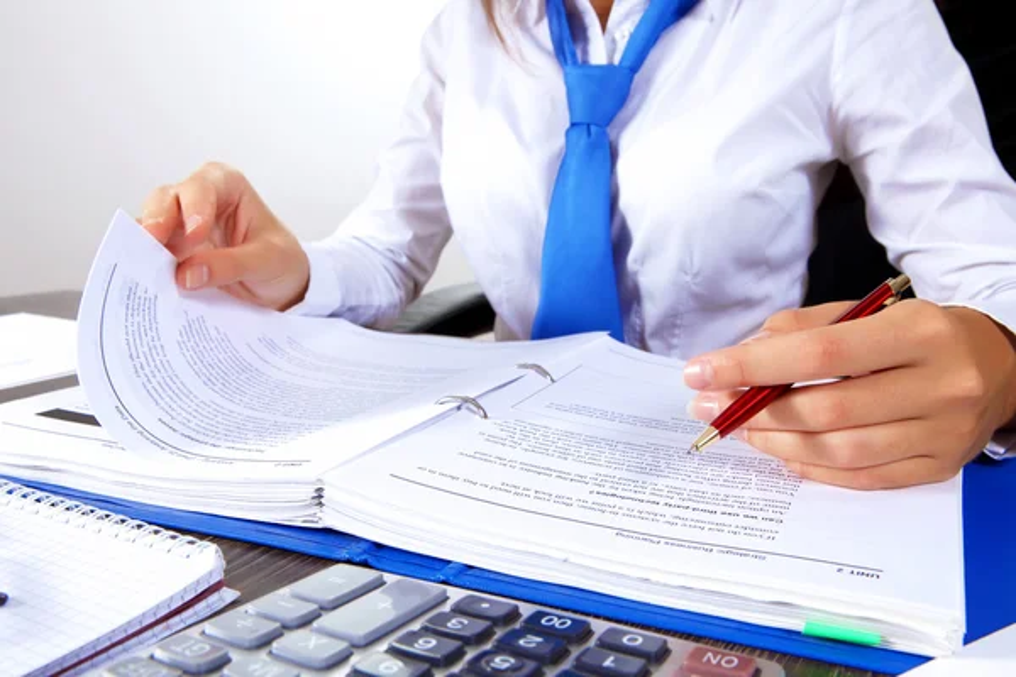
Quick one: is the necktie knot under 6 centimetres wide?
yes
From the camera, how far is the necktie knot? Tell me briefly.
That's 74.8 centimetres.
